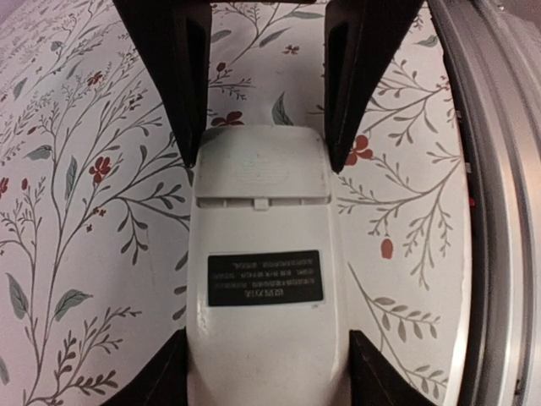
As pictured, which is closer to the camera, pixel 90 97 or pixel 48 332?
pixel 48 332

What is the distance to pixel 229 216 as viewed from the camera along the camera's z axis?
0.320 feet

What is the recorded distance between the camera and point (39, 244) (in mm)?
123

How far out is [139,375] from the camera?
62 millimetres

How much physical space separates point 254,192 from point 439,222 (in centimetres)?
8.3

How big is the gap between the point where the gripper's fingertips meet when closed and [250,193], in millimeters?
54

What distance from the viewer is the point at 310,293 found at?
0.285 feet

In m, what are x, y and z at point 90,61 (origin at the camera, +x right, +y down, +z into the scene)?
(-0.145, -0.112, 0.186)

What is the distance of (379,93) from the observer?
14.4cm

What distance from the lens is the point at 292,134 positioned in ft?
0.363

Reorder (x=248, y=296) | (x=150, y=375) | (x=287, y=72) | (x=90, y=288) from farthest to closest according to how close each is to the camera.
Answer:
(x=287, y=72) > (x=90, y=288) > (x=248, y=296) > (x=150, y=375)

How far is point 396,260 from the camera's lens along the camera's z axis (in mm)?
107

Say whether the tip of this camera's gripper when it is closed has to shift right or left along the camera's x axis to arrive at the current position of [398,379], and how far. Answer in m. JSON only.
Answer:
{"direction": "right", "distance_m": 0.034}

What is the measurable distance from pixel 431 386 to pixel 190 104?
0.460 ft

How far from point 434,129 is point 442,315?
0.092 m

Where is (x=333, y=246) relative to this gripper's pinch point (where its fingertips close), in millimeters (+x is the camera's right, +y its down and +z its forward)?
(21, -36, 0)

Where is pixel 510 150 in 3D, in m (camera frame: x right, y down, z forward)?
(0.139, -0.028, 0.123)

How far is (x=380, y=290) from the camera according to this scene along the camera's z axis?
0.103 metres

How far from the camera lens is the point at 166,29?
0.070 meters

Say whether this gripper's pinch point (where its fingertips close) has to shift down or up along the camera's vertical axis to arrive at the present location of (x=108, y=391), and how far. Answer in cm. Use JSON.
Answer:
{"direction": "down", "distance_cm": 3.1}

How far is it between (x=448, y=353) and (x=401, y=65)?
159 millimetres

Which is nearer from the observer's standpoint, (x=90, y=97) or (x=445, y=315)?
(x=445, y=315)

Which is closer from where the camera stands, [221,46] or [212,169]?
[212,169]

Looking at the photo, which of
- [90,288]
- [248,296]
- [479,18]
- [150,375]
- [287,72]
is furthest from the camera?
[479,18]

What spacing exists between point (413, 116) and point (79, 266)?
0.611ft

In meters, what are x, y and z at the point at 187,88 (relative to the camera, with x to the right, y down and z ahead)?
(-0.027, -0.036, 0.088)
